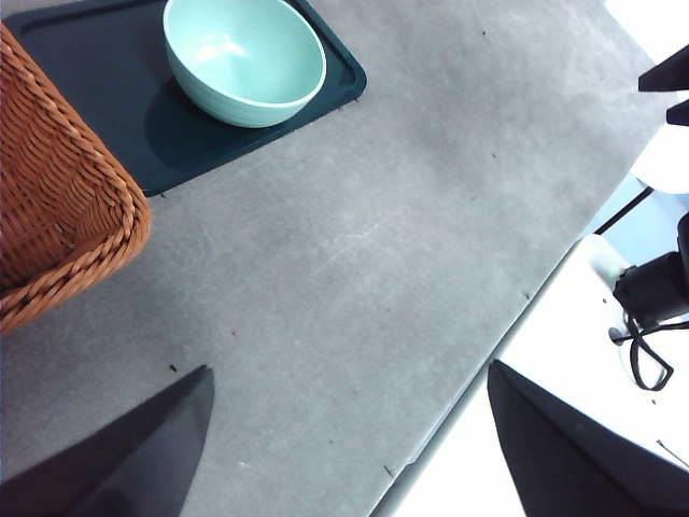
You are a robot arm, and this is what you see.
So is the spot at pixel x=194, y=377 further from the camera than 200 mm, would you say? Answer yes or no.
no
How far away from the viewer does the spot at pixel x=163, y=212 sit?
around 342 mm
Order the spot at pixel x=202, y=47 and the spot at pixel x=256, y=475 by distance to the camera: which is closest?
the spot at pixel x=256, y=475
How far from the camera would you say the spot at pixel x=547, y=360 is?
around 443 mm
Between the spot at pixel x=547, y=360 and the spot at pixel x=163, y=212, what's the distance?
around 347 mm
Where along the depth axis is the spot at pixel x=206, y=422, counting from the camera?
around 117 mm
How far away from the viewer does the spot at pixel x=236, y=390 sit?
around 314 mm
